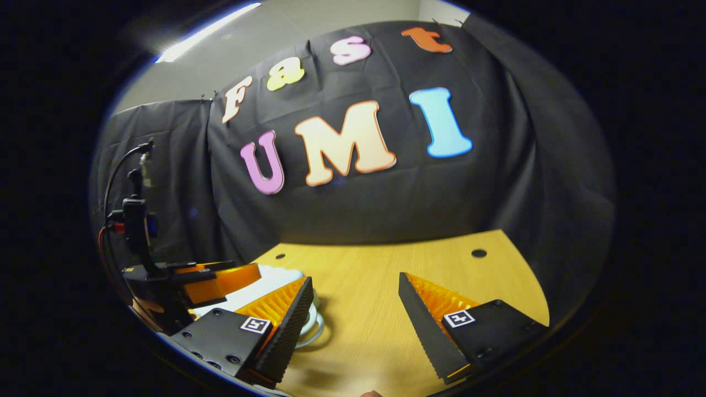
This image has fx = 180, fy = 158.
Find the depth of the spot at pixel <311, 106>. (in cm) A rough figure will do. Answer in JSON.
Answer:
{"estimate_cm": 67}
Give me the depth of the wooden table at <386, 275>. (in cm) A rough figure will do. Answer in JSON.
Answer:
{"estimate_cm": 52}
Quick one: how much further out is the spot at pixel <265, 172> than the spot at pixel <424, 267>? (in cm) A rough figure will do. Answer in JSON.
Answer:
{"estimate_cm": 27}
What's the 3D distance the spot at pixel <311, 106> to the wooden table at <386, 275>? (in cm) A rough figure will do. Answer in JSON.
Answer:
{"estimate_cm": 82}
